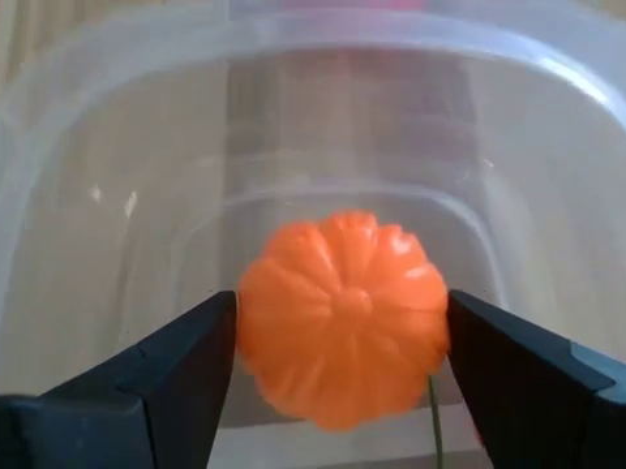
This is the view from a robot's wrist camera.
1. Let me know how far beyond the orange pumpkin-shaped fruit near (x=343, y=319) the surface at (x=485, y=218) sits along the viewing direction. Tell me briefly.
Around 2.0 in, I think.
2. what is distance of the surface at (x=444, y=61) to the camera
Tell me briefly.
Approximately 6.1 in.
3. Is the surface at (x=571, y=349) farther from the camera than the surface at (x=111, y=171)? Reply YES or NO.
NO.
